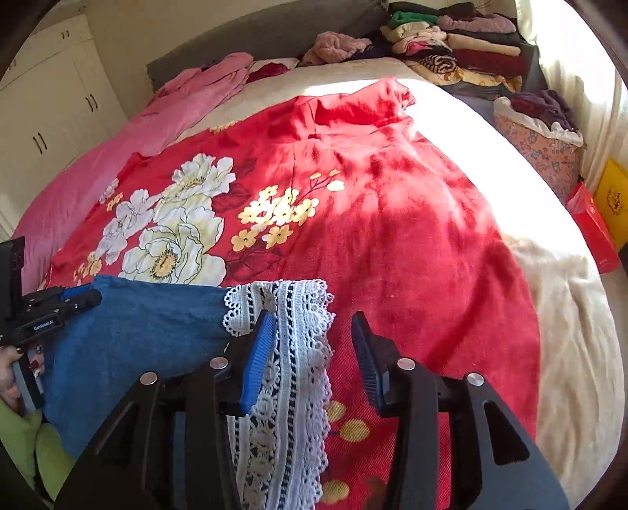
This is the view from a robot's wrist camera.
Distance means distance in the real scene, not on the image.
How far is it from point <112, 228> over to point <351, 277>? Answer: 16.5 in.
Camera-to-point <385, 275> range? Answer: 5.8 in.
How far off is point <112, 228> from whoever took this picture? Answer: 12.5 in.
